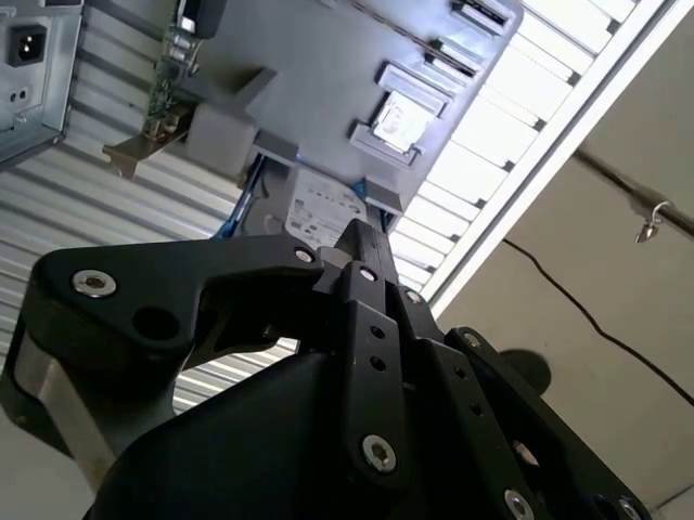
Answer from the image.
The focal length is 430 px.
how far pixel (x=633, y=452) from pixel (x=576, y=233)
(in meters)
1.301

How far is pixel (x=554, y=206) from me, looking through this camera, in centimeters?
127.4

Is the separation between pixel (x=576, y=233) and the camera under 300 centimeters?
yes

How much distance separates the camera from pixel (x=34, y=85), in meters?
0.301

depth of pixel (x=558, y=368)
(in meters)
1.637

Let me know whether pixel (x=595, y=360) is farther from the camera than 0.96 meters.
yes

